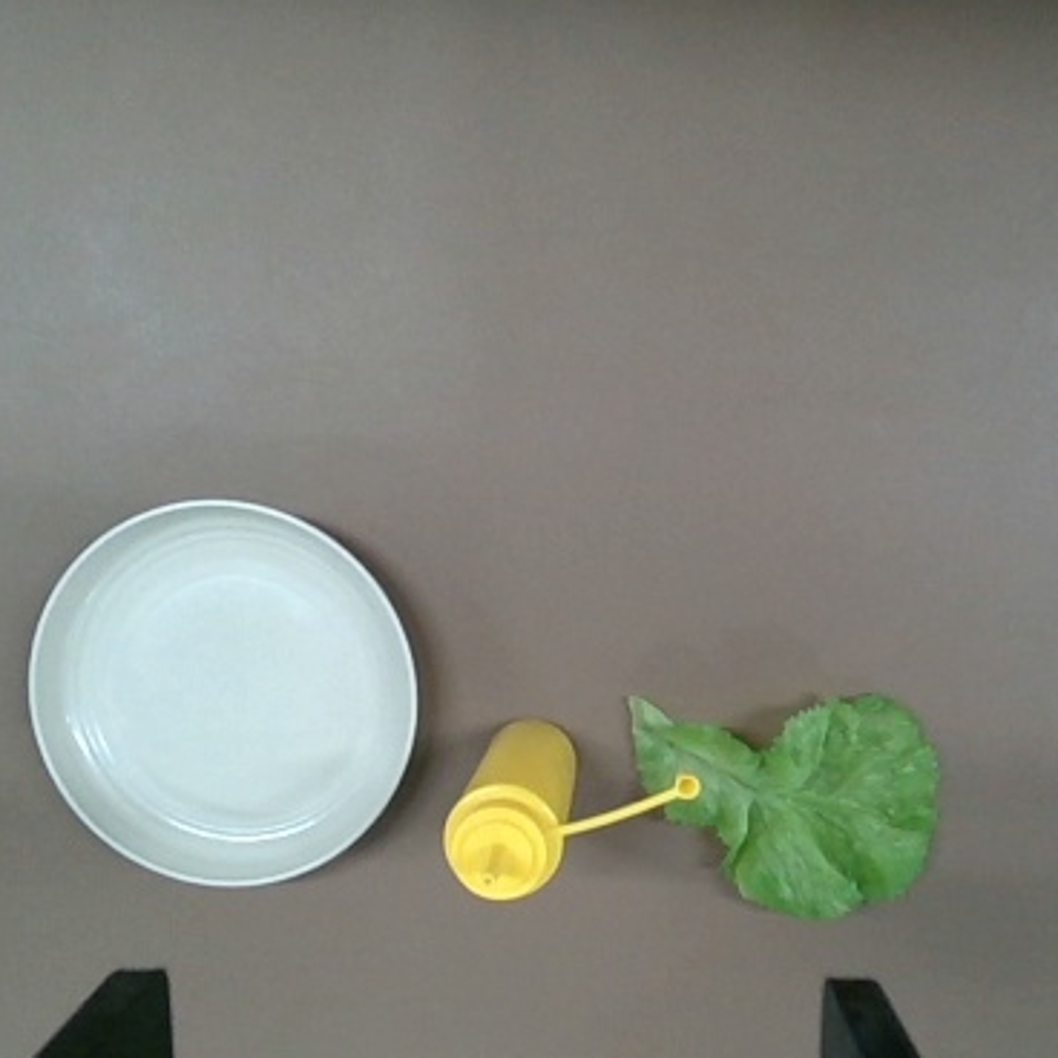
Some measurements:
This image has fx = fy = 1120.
To reach the cream-white plate at <222, 688> from the image centre, should the gripper move away from or towards the image's left edge?
towards
Where would the leaf land, top or bottom, once the image is given a quarter-turn counterclockwise?
top
